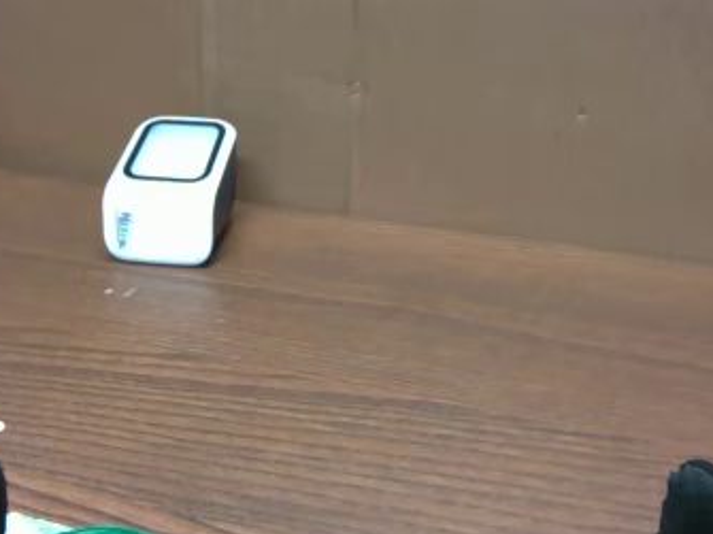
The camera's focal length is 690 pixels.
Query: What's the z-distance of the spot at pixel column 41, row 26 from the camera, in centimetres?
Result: about 66.0 cm
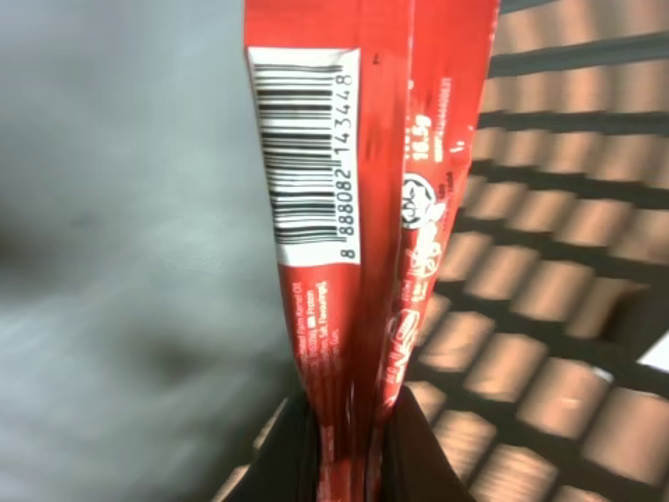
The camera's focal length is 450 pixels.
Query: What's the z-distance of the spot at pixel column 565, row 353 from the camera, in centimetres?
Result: about 16.2 cm
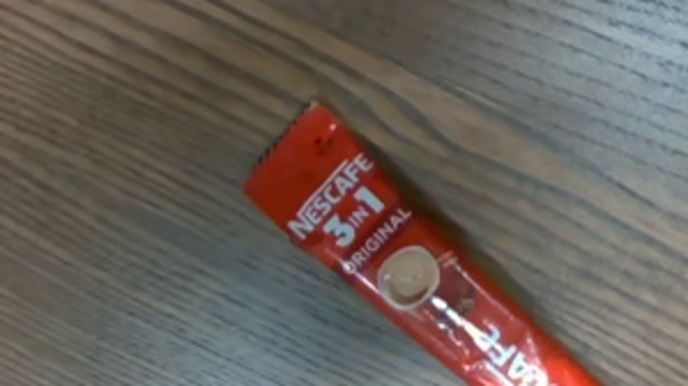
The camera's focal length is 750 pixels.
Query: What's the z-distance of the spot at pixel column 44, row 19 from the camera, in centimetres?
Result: about 21.8 cm
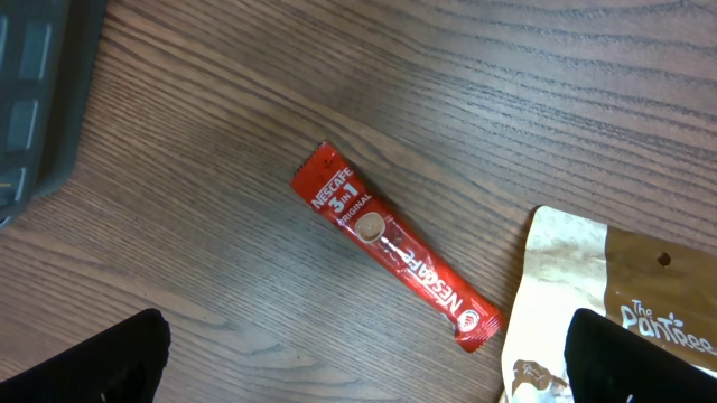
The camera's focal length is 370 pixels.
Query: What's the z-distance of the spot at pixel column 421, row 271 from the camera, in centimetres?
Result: about 21.6 cm
